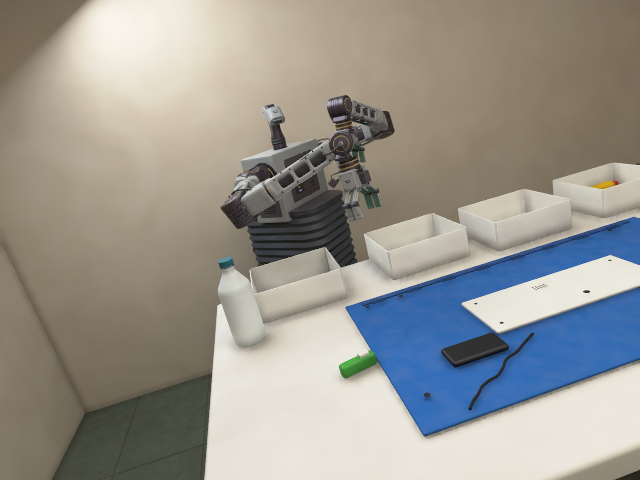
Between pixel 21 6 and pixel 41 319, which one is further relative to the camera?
pixel 41 319

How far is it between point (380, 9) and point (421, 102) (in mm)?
531

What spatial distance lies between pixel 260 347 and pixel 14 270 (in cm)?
172.4

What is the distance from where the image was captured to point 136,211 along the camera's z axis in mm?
2310

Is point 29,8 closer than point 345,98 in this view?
No

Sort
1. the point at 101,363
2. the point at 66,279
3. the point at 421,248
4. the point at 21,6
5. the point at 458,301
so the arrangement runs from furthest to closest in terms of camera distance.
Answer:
the point at 101,363 → the point at 66,279 → the point at 21,6 → the point at 421,248 → the point at 458,301

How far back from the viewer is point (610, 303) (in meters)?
1.068

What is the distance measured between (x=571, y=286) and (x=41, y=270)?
241.9 cm

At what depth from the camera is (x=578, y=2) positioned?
2481mm

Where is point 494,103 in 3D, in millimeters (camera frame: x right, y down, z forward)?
(1017, -796, 2540)

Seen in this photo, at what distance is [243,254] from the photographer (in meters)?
2.482

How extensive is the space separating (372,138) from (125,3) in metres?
1.332

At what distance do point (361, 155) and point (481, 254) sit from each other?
590 mm

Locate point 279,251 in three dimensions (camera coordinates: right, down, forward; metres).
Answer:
(-0.186, 0.053, 1.999)

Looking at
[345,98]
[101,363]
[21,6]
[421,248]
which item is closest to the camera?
[421,248]

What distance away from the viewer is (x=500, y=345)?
989 millimetres

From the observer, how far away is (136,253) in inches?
93.14

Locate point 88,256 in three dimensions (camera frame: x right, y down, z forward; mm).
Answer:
(-1234, 88, 2321)

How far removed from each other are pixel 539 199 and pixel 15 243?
2.481 m

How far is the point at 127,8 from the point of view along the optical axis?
2.065 meters

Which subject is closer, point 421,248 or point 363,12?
point 421,248

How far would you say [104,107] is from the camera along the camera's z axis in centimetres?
215.4

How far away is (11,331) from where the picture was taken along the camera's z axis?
2.097 metres
